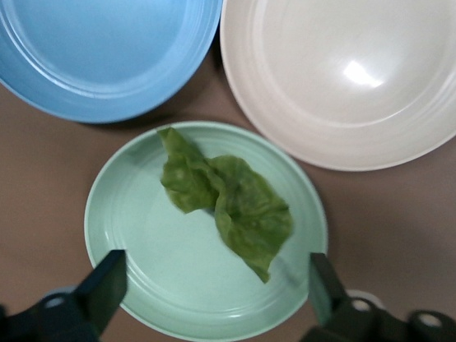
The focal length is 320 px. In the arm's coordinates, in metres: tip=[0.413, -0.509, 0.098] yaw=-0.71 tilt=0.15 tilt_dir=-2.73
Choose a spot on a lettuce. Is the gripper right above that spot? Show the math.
Lettuce: at (253, 220)
Where the gripper would land: (231, 211)
Offset right in the image ~ 0.016 m
Offset up in the image ~ -0.008 m
Image right, in the arm's axes = (cos(yaw), sin(yaw)) = (cos(-0.71), sin(-0.71)) = (0.758, -0.652)
Image up, in the arm's axes = (-sin(yaw), cos(yaw)) = (0.652, 0.758)
Move = offset right * image right + offset up * image up = 0.016 * (0.758, -0.652) + (-0.008) * (0.652, 0.758) = (0.007, -0.016) m
Target = tip + move = (0.413, -0.509) + (0.007, -0.016) = (0.420, -0.525) m
Length of the move = sqrt(0.007**2 + (-0.016)**2) = 0.017 m
Lined up (within 0.02 m)? 0.017 < 0.02, so yes
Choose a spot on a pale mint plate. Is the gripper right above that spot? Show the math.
Pale mint plate: at (193, 290)
Where the gripper would land: (231, 211)
Offset right in the image ~ -0.037 m
Offset up in the image ~ -0.083 m
Image right, in the arm's axes = (cos(yaw), sin(yaw)) = (cos(-0.71), sin(-0.71)) = (0.758, -0.652)
Image up, in the arm's axes = (-sin(yaw), cos(yaw)) = (0.652, 0.758)
Move = offset right * image right + offset up * image up = -0.037 * (0.758, -0.652) + (-0.083) * (0.652, 0.758) = (-0.082, -0.039) m
Target = tip + move = (0.413, -0.509) + (-0.082, -0.039) = (0.331, -0.548) m
Length of the move = sqrt((-0.082)**2 + (-0.039)**2) = 0.091 m
Lined up (within 0.02 m)? 0.091 >= 0.02, so no
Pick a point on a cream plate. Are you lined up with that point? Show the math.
Cream plate: at (361, 52)
Where the gripper would land: (231, 211)
Offset right in the image ~ 0.091 m
Offset up in the image ~ 0.111 m
Image right, in the arm's axes = (cos(yaw), sin(yaw)) = (cos(-0.71), sin(-0.71)) = (0.758, -0.652)
Image up, in the arm's axes = (-sin(yaw), cos(yaw)) = (0.652, 0.758)
Move = offset right * image right + offset up * image up = 0.091 * (0.758, -0.652) + 0.111 * (0.652, 0.758) = (0.141, 0.025) m
Target = tip + move = (0.413, -0.509) + (0.141, 0.025) = (0.554, -0.484) m
Length of the move = sqrt(0.141**2 + 0.025**2) = 0.143 m
Lined up (within 0.02 m)? 0.143 >= 0.02, so no
